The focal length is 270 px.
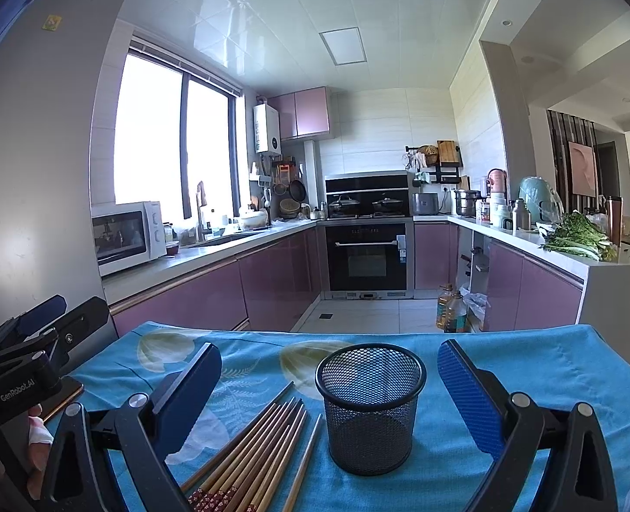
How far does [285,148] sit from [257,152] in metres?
0.553

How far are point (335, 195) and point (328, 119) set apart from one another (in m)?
0.826

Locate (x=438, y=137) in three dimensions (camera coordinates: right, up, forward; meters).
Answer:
(1.323, 1.313, 2.478)

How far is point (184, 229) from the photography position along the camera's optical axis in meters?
1.493

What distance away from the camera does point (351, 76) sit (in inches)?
88.25

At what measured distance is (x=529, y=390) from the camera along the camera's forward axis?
208mm

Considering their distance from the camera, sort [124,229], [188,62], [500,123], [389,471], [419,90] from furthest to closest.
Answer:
[419,90]
[188,62]
[500,123]
[124,229]
[389,471]

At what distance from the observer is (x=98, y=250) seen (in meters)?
0.694

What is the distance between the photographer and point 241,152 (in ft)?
7.658

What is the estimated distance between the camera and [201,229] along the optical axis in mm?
1611

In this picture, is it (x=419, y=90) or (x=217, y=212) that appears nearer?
(x=217, y=212)

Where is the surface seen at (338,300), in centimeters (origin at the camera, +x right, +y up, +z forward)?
(22.6, -42.8, 255.5)

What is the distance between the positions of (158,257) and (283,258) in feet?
2.957

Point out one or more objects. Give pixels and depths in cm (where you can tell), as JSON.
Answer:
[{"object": "table", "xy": [544, 362], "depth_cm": 24.5}, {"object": "black mesh holder", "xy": [371, 409]}]

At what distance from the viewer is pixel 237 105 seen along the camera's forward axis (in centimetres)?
224.7

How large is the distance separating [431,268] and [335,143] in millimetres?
1694

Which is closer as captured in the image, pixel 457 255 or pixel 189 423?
pixel 189 423

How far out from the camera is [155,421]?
61mm
